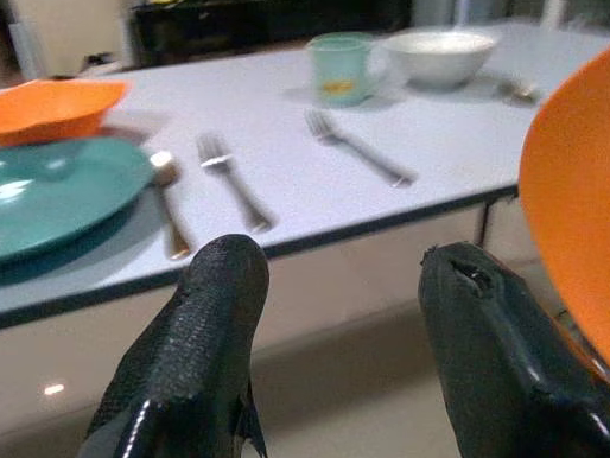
(1) Order the green mug and the spot at pixel column 164, row 210 by distance to the camera: which is closest? If it isn't there, say 'none'.
Solution: spot at pixel column 164, row 210
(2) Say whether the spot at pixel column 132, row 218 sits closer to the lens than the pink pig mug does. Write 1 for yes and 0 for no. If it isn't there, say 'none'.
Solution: none
